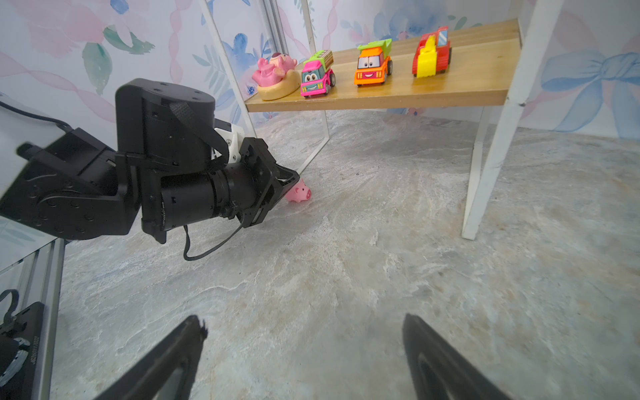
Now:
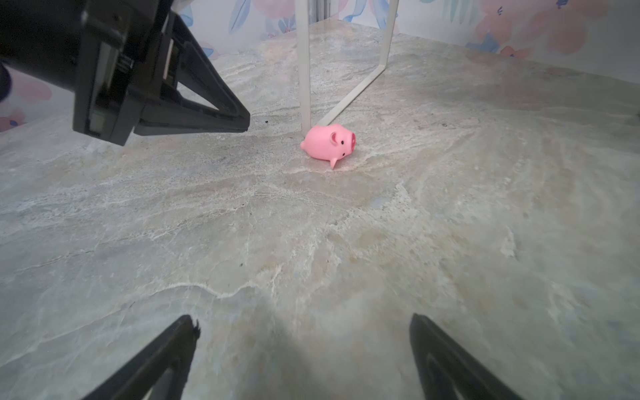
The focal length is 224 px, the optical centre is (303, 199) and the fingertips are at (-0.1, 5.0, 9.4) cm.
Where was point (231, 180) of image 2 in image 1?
[233, 230]
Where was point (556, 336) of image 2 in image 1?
[383, 277]
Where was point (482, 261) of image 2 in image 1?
[359, 249]
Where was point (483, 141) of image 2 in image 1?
[377, 181]
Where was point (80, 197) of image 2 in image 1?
[152, 255]
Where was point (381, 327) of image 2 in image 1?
[304, 288]
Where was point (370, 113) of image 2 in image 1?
[315, 174]
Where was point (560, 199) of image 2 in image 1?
[408, 209]
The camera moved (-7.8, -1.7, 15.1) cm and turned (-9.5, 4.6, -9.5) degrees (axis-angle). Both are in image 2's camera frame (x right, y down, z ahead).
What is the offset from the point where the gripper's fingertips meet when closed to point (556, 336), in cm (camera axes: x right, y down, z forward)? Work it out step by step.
In image 1: (383, 277)
Lens distortion: small
With the camera's turn undone = (383, 277) rotated by (9.5, -4.6, 9.5) degrees = (350, 246)
Shift in x = 350 − 556 = -206 px
Pixels from centre = 350 − 303 = 47 px
Depth = (focal length × move right − pixels from centre × move ahead) ÷ shift = (224 × (-7.8) − 47 × 15.1) ÷ (-206) = (-1747.2 − 709.7) ÷ (-206) = -2456.9 ÷ (-206) = 11.9 cm
Right of the camera ≈ 13.5 cm
Down from the camera ≈ 6.8 cm
Offset = (right, down, depth) − fingertips = (13.5, 6.8, 11.9) − (-0.1, 5.0, 9.4) = (13.6, 1.8, 2.5) cm
Between the fingers? no
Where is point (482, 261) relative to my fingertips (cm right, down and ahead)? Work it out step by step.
In image 1: (359, 249)
Lens distortion: small
With the camera's turn undone = (359, 249) rotated by (9.5, -4.6, 9.5) degrees = (334, 217)
Shift in x = 334 − 482 = -148 px
Pixels from centre = 334 − 303 = 31 px
Depth = (focal length × move right − pixels from centre × move ahead) ÷ shift = (224 × (-7.8) − 31 × 15.1) ÷ (-148) = (-1747.2 − 468.1) ÷ (-148) = -2215.3 ÷ (-148) = 15.0 cm
Right of the camera ≈ 12.1 cm
Down from the camera ≈ 3.9 cm
Offset = (right, down, depth) − fingertips = (12.1, 3.9, 15.0) − (-0.1, 5.0, 9.4) = (12.2, -1.1, 5.6) cm
Between the fingers? no
